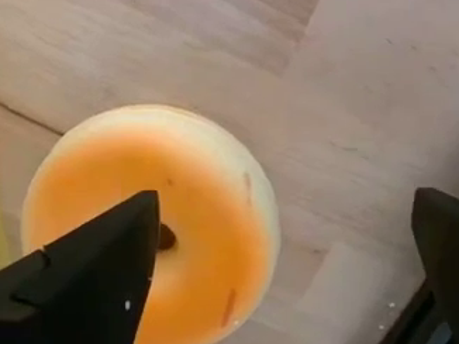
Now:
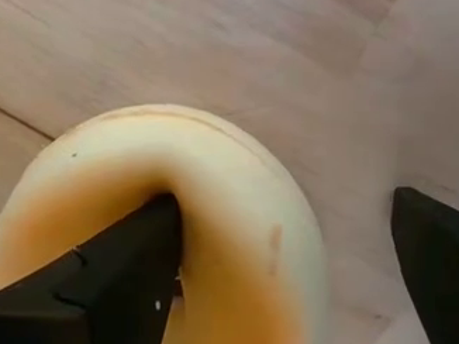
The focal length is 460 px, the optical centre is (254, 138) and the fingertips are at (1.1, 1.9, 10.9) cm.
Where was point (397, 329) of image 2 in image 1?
[331, 258]
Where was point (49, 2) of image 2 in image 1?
[66, 35]
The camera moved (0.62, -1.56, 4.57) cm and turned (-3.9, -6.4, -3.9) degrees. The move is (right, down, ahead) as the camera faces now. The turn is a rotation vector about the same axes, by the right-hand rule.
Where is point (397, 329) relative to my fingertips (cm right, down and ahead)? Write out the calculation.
In image 1: (331, 258)
Lens distortion: small
Without the rotation = (331, 258) rotated by (3.9, 6.4, 3.9) degrees = (376, 234)
Parallax in y = 234 − 329 = -95 px
Pixels from centre = 234 − 138 = 96 px
Depth = (focal length × move down − pixels from centre × move ahead) / parallax = (460 × (-1.56) − 96 × 4.57) / (-95) = (-717.6 − 438.72) / (-95) = -1156.32 / (-95) = 12.2 cm
Right of the camera = (x − centre x) × depth / focal length = (397 − 254) × 12.2 / 460 = 3.8 cm
Down from the camera = (y − centre y) × depth / focal length = (329 − 138) × 12.2 / 460 = 5.1 cm
From the fingertips = (right, down, depth) − fingertips = (3.8, 5.1, 12.2) − (1.1, 1.9, 10.9) = (2.7, 3.2, 1.3) cm
Between the fingers? no
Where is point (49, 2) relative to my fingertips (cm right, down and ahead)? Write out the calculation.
In image 1: (66, 35)
Lens distortion: small
Without the rotation = (66, 35) rotated by (3.9, 6.4, 3.9) degrees = (129, -5)
Parallax in x = 129 − 49 = 80 px
Pixels from centre = 129 − 254 = -125 px
Depth = (focal length × move right − pixels from centre × move ahead) / parallax = (460 × 0.62 − (-125) × 4.57) / 80 = (285.2 − (-571.25)) / 80 = 856.45 / 80 = 10.7 cm
Right of the camera = (x − centre x) × depth / focal length = (49 − 254) × 10.7 / 460 = -4.8 cm
Down from the camera = (y − centre y) × depth / focal length = (2 − 138) × 10.7 / 460 = -3.2 cm
From the fingertips = (right, down, depth) − fingertips = (-4.8, -3.2, 10.7) − (1.1, 1.9, 10.9) = (-5.9, -5.1, -0.2) cm
Between the fingers? no
